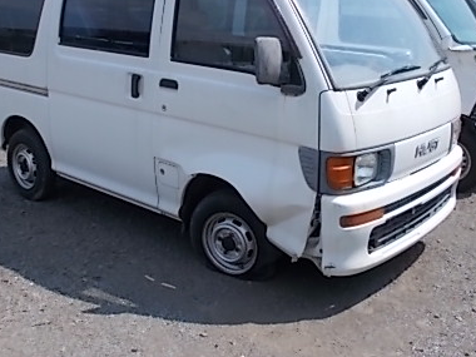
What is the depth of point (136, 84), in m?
3.28
